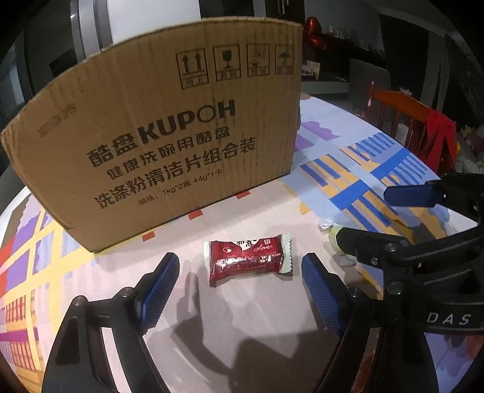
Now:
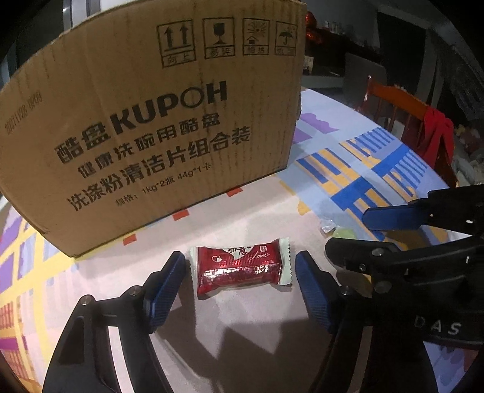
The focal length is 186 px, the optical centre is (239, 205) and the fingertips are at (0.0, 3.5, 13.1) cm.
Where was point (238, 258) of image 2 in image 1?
[245, 249]
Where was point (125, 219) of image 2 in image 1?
[145, 217]
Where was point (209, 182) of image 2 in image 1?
[220, 186]
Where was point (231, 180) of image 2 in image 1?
[240, 184]
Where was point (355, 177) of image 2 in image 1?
[354, 180]
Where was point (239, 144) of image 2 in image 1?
[246, 153]
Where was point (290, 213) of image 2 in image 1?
[292, 213]
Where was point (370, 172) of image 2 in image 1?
[368, 175]
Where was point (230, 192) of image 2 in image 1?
[239, 195]
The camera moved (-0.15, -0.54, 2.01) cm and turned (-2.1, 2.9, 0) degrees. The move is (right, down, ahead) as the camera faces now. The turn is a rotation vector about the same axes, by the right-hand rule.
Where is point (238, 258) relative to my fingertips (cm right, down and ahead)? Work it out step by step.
Match in image 1: (245, 249)
Lens distortion: small
Without the rotation = (245, 249) rotated by (2.1, -2.9, 0) degrees = (236, 242)
Shift in y = 242 - 258 = -16 px
Pixels from centre = 242 - 205 = 37 px
Depth = (focal length × move down - pixels from centre × move ahead) / shift = (186 × (-0.54) - 37 × 2.01) / (-16) = (-100.44 - 74.37) / (-16) = -174.81 / (-16) = 10.9 cm
Right of the camera = (x - centre x) × depth / focal length = (238 - 239) × 10.9 / 186 = -0.1 cm
Down from the camera = (y - centre y) × depth / focal length = (258 - 205) × 10.9 / 186 = 3.1 cm
Offset = (right, down, depth) - fingertips = (-0.1, 3.1, 10.9) - (0.0, 3.5, 13.1) = (-0.1, -0.4, -2.2) cm
Between the fingers? yes
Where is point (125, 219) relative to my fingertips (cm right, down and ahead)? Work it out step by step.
Match in image 1: (145, 217)
Lens distortion: too large to triangulate
Depth by eye ≈ 12.2 cm
Right of the camera ≈ -8.7 cm
Down from the camera ≈ 1.0 cm
Offset = (right, down, depth) - fingertips = (-8.7, 1.0, 12.2) - (0.0, 3.5, 13.1) = (-8.7, -2.5, -0.9) cm
Between the fingers? no
